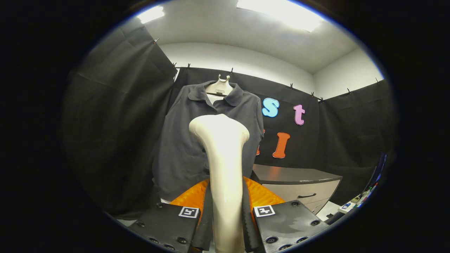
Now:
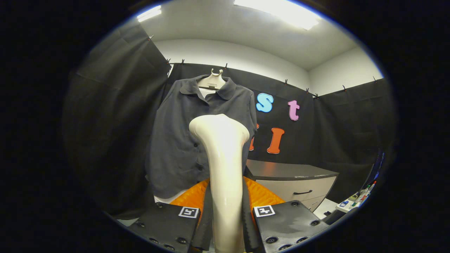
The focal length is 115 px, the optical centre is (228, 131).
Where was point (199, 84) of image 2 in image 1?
[206, 90]
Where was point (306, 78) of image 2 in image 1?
[310, 82]
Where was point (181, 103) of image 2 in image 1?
[190, 109]
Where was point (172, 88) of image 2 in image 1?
[180, 94]
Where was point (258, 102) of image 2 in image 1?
[264, 107]
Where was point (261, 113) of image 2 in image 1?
[267, 118]
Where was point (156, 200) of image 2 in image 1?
[161, 202]
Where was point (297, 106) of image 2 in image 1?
[303, 111]
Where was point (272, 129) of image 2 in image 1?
[278, 134]
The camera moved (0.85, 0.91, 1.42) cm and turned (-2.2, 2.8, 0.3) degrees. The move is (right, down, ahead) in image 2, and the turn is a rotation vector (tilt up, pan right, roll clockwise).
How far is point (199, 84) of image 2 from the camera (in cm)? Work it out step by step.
In image 1: (206, 90)
Lens distortion: too large to triangulate
Estimated depth ≈ 52.6 cm
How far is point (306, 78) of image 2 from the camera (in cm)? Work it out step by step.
In image 1: (310, 82)
Lens distortion: too large to triangulate
Estimated depth ≈ 211.1 cm
